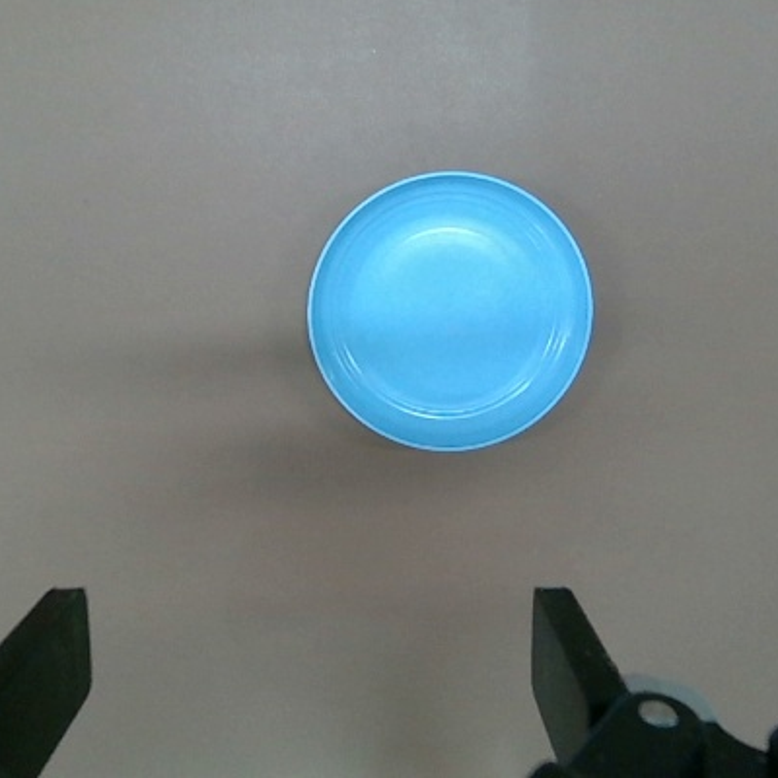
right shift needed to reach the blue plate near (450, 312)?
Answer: Yep
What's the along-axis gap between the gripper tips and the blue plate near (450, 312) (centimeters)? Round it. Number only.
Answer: 38
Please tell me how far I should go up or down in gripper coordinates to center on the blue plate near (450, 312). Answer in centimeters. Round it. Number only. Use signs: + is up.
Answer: 3
